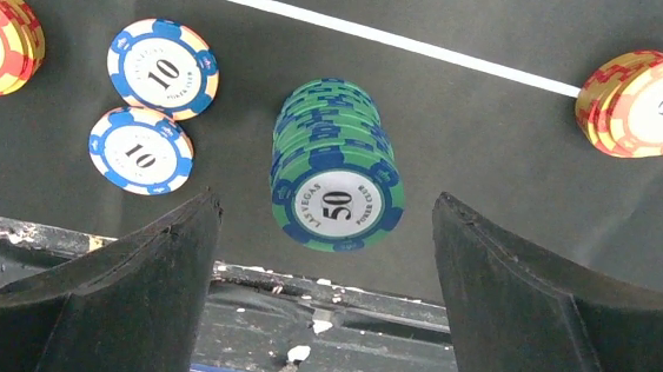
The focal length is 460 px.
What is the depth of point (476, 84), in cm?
17.6
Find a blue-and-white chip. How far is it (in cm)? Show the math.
Location: (161, 65)
Edges: (110, 49), (216, 84)
Size in pixels = sqrt((216 - 110)^2 + (84 - 49)^2) = 112 px
True size ≈ 3.9 cm
Distance = focal length * true size / size in pixels = 460 * 3.9 / 112 = 16.0 cm
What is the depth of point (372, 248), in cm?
22.6
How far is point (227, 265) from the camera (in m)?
0.234
